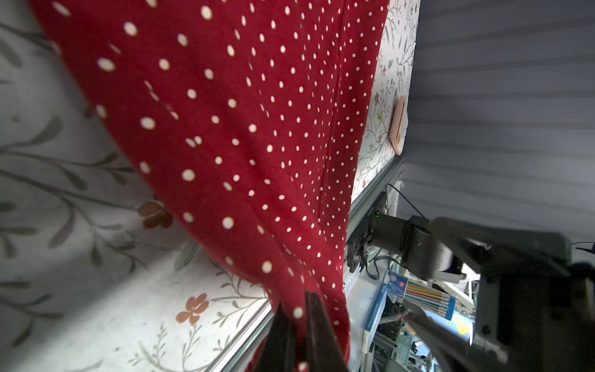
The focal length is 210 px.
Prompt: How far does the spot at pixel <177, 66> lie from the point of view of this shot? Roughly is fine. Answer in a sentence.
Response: The camera sees the spot at pixel <177, 66> at a depth of 9 cm.

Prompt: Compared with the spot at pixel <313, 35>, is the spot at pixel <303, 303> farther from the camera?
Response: No.

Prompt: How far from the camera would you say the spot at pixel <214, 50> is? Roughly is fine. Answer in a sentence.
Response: From where the picture was taken, the spot at pixel <214, 50> is about 10 cm away.

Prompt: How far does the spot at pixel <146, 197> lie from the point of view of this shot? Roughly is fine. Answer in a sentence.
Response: The distance between the lens and the spot at pixel <146, 197> is 9 cm.

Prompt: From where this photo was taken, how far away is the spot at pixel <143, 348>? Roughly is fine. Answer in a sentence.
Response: In camera coordinates, the spot at pixel <143, 348> has a depth of 11 cm.

